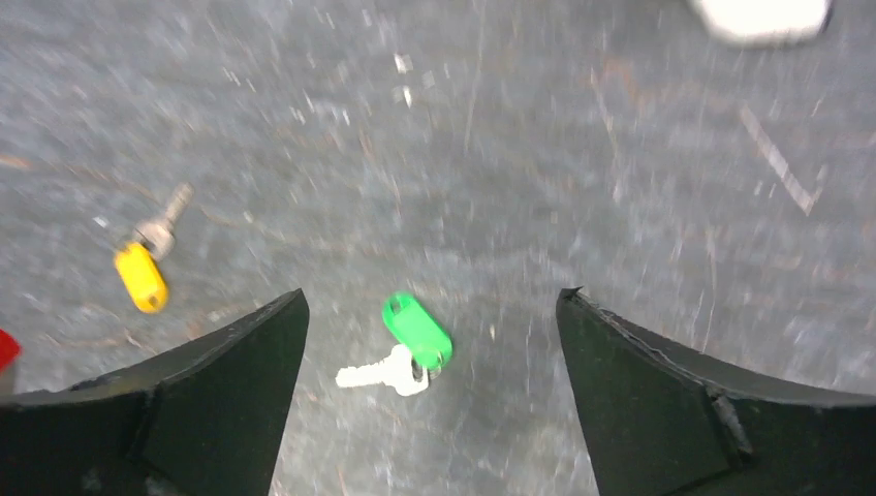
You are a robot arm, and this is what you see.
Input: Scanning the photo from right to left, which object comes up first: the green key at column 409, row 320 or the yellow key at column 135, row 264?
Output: the green key
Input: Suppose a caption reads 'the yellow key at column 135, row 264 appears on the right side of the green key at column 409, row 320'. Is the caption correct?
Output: no
